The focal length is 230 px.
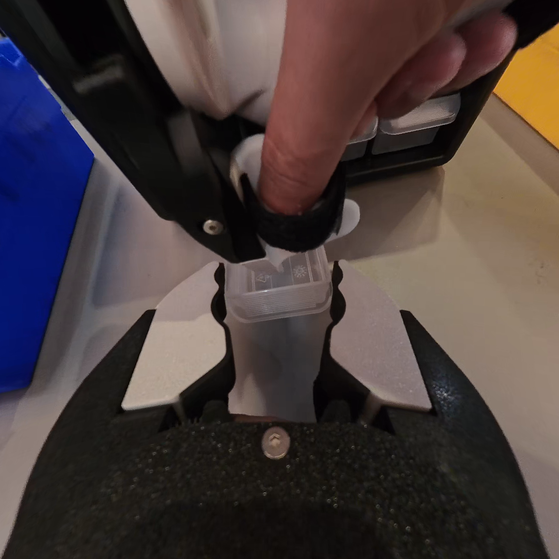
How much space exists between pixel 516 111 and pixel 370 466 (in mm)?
353

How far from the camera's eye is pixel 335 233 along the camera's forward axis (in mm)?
105

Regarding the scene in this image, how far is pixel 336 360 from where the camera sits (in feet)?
0.232

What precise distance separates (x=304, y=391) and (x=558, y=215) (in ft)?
0.773

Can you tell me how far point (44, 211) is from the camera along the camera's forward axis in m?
0.204

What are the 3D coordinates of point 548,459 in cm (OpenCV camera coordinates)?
(13.8, 9.3, 12.0)

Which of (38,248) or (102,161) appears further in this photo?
(102,161)

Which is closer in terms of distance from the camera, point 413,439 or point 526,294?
point 413,439

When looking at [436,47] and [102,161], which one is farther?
[102,161]

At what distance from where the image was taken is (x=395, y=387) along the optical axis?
0.063 meters

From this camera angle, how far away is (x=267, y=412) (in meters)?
0.145

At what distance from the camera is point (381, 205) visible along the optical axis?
206 mm

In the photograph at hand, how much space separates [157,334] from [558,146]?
34.2 centimetres

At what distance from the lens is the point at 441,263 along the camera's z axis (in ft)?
0.573

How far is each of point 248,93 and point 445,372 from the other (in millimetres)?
98

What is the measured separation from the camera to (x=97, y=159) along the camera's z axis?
0.285 metres

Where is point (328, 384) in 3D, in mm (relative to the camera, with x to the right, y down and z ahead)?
(15, 33, 74)
